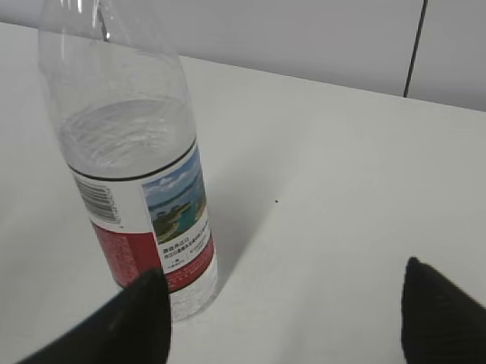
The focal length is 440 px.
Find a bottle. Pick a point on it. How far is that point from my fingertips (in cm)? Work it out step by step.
Where the fingertips would meet: at (286, 294), depth ≈ 12.1 cm
Bottle: at (135, 162), depth ≈ 21.0 cm
Ahead = object depth - fingertip depth = 21.0 - 12.1 = 8.9 cm
Right of the fingertips ≈ -7.2 cm
Down from the fingertips ≈ -4.4 cm
Distance = √(ahead² + right² + down²) = √(8.9² + (-7.2)² + (-4.4)²) = 12.3 cm
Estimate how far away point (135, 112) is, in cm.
20.5
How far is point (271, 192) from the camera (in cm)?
40.0
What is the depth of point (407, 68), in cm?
52.8
